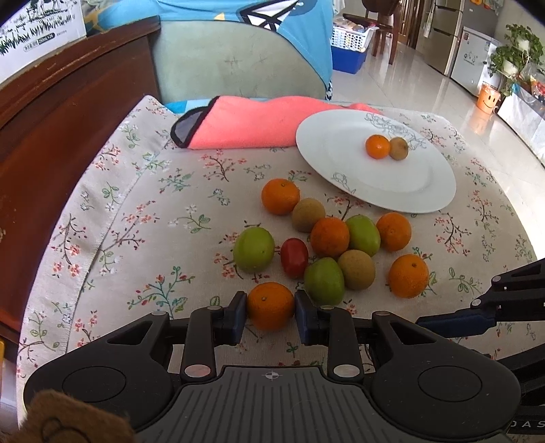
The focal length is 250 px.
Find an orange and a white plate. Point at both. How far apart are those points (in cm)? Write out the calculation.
Orange: at (271, 303), depth: about 14.2 cm
White plate: at (419, 183), depth: about 25.5 cm
Gap across the image: about 19.6 cm
Depth gap = 25.5 - 14.2 = 11.3 cm
Total distance = sqrt(gap across the image^2 + depth gap^2) = sqrt(19.6^2 + 11.3^2) = 22.6 cm
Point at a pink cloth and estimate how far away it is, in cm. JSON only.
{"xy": [237, 122], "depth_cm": 28.4}
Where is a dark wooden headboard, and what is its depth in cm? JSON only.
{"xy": [106, 70], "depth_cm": 22.2}
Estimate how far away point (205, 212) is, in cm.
22.7
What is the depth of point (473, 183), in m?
0.277
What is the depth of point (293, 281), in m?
0.189
